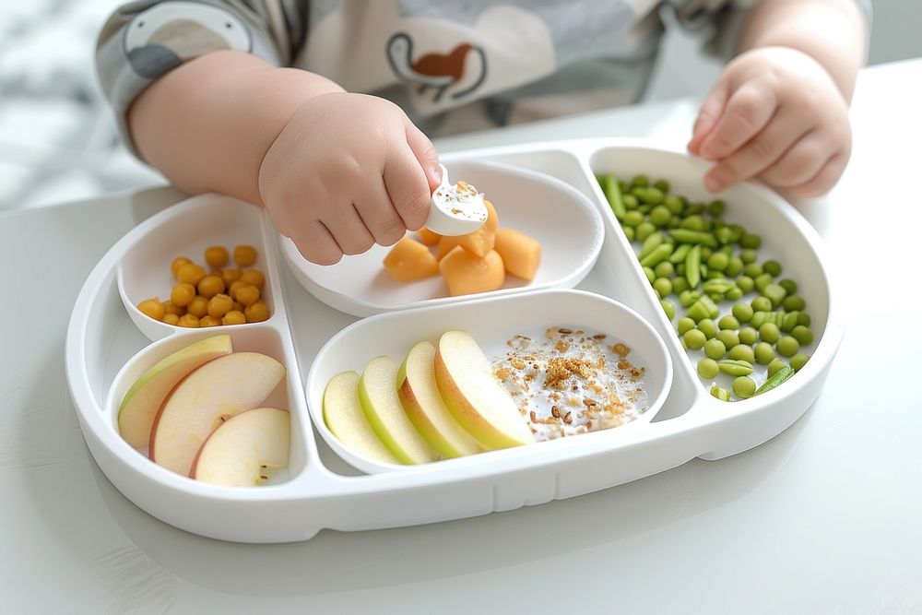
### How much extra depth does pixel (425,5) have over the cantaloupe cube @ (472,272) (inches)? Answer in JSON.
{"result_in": 5.3}

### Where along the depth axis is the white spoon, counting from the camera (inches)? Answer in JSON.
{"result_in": 22.4}

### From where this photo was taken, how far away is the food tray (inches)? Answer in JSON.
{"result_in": 19.8}

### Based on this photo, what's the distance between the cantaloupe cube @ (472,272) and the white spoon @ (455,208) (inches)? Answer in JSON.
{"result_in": 1.5}

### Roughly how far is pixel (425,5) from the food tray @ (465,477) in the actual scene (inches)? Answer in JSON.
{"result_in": 12.6}

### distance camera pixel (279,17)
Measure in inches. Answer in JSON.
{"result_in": 28.3}

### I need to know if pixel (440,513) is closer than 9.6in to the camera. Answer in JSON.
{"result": false}

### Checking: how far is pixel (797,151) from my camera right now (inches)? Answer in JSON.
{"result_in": 25.1}

